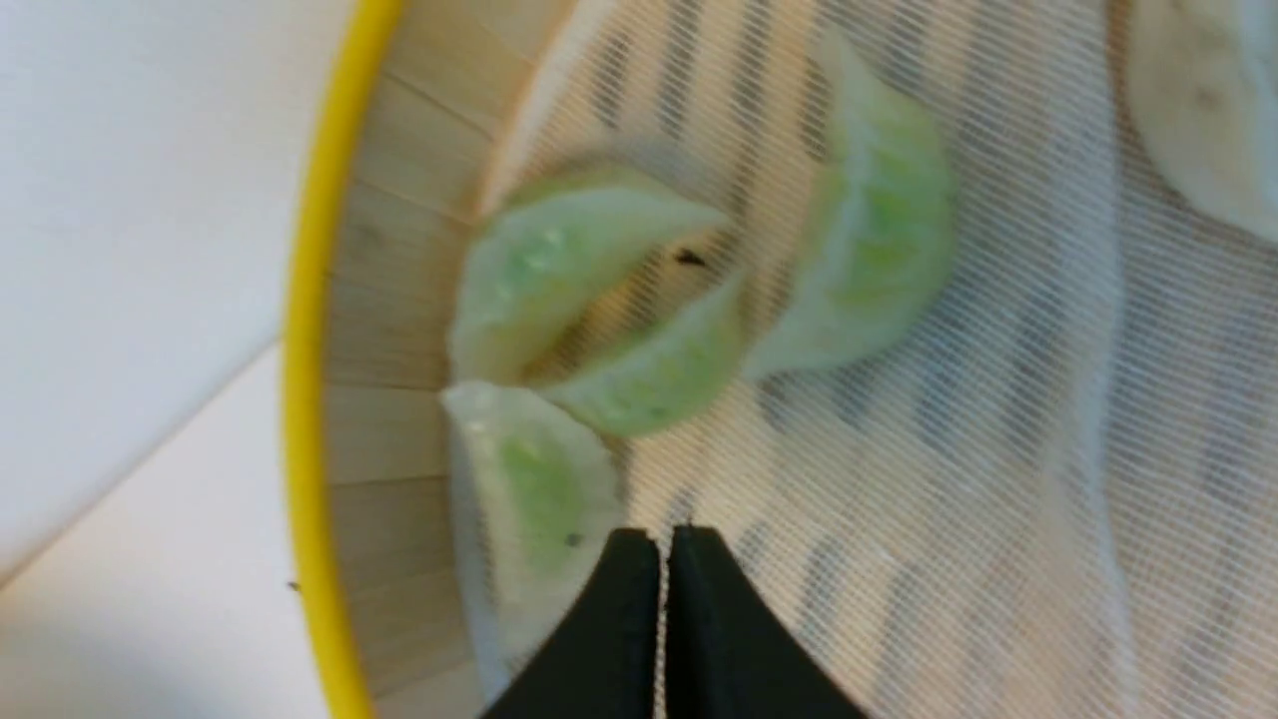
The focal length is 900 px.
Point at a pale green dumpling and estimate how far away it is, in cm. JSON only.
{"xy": [876, 251], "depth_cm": 14.5}
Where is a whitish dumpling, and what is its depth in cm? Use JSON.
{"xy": [543, 475], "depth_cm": 16.5}
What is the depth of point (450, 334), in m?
0.171
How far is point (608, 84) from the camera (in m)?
0.166
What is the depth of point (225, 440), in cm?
24.0
